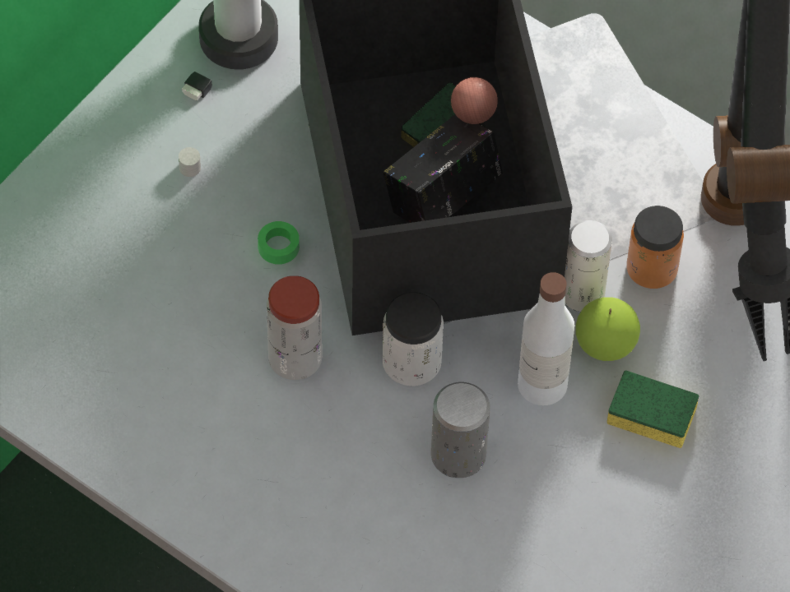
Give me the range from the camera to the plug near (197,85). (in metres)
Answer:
About 4.11 metres.
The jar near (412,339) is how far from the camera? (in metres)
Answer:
About 3.81 metres.
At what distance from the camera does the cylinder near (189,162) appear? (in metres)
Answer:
About 4.04 metres.
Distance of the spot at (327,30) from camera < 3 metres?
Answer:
No.
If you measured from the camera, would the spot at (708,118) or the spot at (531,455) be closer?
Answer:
The spot at (531,455).
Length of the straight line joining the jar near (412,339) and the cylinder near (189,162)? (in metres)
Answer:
About 0.42 metres.
